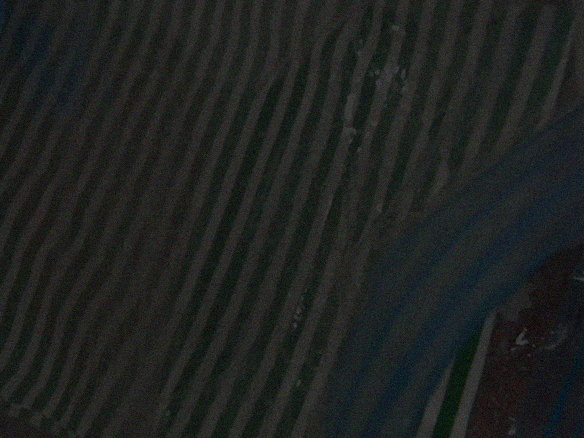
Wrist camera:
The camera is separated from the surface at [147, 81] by 19.8 centimeters.
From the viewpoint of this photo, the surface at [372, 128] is 18.1 centimeters away.
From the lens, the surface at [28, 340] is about 19.2 centimeters away.
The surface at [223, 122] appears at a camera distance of 19.0 centimeters.
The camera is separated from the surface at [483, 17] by 18.4 centimeters.
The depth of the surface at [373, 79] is 18.2 centimeters.
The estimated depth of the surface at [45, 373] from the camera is 18.9 centimeters.
